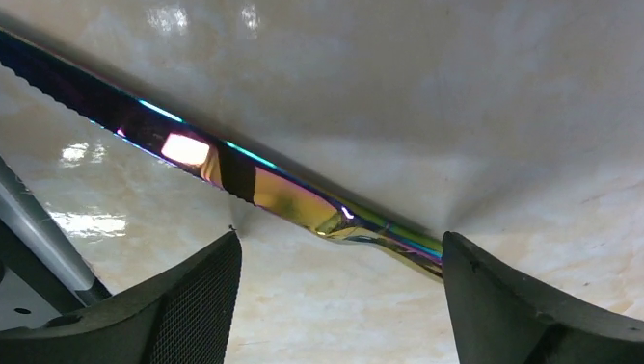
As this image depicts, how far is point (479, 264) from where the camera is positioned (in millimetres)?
108

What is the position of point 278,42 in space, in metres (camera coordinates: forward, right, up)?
(0.095, -0.010, 0.032)

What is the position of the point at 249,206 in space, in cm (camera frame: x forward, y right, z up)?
(14.1, -2.4, -0.8)

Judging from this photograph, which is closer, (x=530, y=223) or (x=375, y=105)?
(x=375, y=105)

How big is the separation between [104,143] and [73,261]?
7.6 centimetres

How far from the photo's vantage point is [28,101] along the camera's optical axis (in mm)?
110

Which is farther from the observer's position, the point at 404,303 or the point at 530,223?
the point at 404,303

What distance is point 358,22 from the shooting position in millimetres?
91

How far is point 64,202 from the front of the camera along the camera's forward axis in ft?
0.47

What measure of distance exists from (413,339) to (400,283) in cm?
6.9

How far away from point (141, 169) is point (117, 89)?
3.0 cm

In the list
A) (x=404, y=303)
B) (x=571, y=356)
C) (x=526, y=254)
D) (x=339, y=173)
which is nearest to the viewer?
(x=571, y=356)

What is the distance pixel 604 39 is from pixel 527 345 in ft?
0.23

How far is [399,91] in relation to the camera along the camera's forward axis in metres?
0.10

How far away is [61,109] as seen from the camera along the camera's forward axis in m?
0.11

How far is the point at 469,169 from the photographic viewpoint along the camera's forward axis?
125 millimetres

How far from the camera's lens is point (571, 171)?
0.12 metres

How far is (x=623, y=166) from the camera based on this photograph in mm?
123

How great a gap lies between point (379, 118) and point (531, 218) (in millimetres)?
74

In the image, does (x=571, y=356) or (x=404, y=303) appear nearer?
(x=571, y=356)

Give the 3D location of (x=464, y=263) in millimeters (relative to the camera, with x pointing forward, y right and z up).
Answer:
(120, 42, -24)

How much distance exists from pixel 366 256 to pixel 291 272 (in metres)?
0.03

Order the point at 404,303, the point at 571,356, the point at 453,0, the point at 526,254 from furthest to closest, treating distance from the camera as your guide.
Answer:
the point at 404,303 → the point at 526,254 → the point at 453,0 → the point at 571,356
